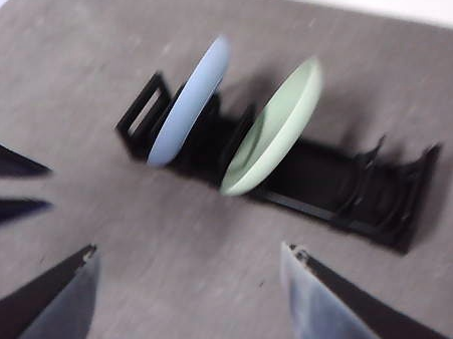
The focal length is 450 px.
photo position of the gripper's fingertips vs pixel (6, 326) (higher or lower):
Higher
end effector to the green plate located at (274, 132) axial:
37.8 cm
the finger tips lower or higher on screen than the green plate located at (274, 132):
Lower
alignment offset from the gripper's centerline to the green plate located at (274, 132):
Right 8.4 cm, down 7.2 cm
